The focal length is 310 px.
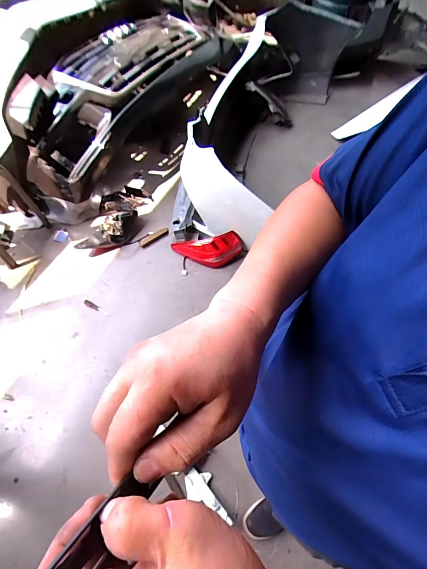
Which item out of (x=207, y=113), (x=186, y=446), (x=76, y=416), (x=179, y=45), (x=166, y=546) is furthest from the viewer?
(x=207, y=113)

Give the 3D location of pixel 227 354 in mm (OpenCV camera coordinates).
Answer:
(9, 47, 207)

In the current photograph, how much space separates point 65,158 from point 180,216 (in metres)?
0.616

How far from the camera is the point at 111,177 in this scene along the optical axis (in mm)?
1755

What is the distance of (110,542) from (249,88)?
2.816 m

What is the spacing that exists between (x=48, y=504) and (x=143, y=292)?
915mm

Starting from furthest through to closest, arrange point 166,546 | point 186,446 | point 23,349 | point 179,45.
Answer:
point 179,45
point 23,349
point 186,446
point 166,546

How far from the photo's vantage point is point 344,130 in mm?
2104

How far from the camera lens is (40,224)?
1.691 m

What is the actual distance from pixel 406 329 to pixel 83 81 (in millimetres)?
1646

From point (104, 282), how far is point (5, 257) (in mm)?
488

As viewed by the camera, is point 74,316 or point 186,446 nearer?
point 186,446

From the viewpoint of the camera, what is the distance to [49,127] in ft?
4.593

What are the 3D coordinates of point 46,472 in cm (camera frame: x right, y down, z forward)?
(-63.2, 71.1, 118.0)

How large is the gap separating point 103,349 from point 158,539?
134.8cm

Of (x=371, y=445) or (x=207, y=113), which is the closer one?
(x=371, y=445)

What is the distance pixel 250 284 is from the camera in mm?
264

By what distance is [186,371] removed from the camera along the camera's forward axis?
0.631 ft

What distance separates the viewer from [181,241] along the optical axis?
1.666 m

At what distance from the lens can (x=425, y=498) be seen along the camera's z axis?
0.605 ft

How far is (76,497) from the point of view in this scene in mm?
1120

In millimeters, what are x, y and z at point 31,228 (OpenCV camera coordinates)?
(-983, -303, 1685)

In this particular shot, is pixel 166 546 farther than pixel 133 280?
No
